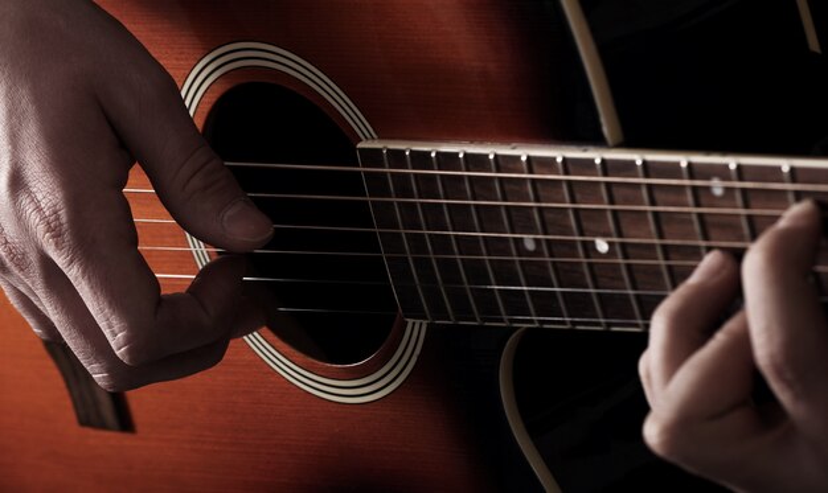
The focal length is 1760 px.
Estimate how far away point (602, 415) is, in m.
0.584
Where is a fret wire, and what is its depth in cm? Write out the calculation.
Location: (578, 234)
Edges: (558, 157), (605, 327)
Span in the image = √((605 - 558)² + (327 - 157)²) = 176 px
Physical span ≈ 5.3 cm
Distance from the camera = focal length · physical span / span in the image = 1760 · 5.3 / 176 = 53.0 cm
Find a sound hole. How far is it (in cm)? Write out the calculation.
Location: (308, 221)
Edges: (255, 83), (359, 358)
Span in the image = √((359 - 255)² + (358 - 83)²) = 294 px
Physical span ≈ 10.2 cm
Distance from the camera = focal length · physical span / span in the image = 1760 · 10.2 / 294 = 61.1 cm
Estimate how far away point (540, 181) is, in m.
0.532
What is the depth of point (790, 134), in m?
0.518
